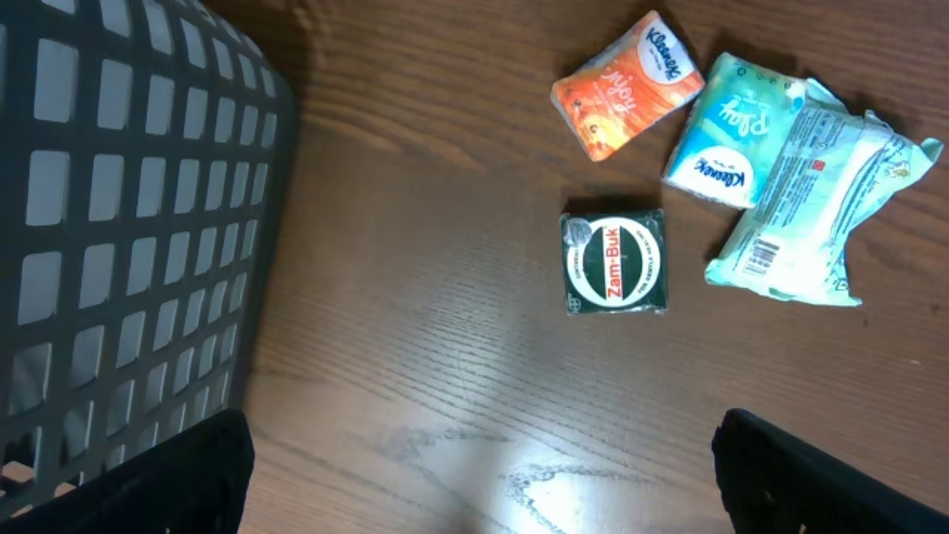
If you swept your gaze across the photo from one side edge to the other, which edge, right or left, should you start from to reach the orange Kleenex pack near (641, 80) as early as possible?
Answer: Right.
With respect to the orange Kleenex pack near (641, 80), does a leftward slide of the gripper in the camera image move it away from it or toward it?
Answer: Away from it.
